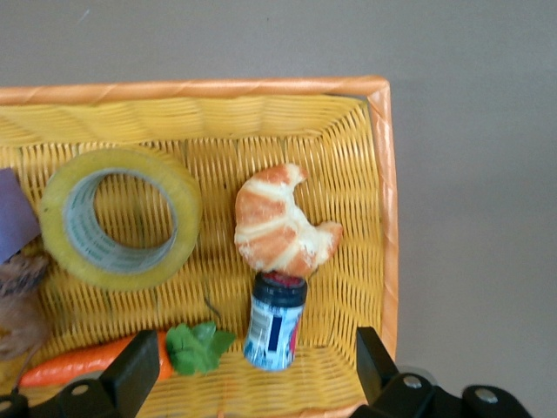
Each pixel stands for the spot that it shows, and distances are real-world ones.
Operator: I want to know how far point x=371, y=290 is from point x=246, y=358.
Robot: Approximately 12.6 centimetres
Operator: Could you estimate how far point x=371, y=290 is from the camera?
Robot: Approximately 29.5 centimetres
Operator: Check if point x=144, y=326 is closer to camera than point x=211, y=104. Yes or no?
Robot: No
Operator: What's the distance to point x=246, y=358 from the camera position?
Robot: Approximately 30.0 centimetres
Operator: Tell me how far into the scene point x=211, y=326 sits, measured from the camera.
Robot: Approximately 30.4 centimetres
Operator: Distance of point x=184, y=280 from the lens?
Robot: Approximately 31.5 centimetres
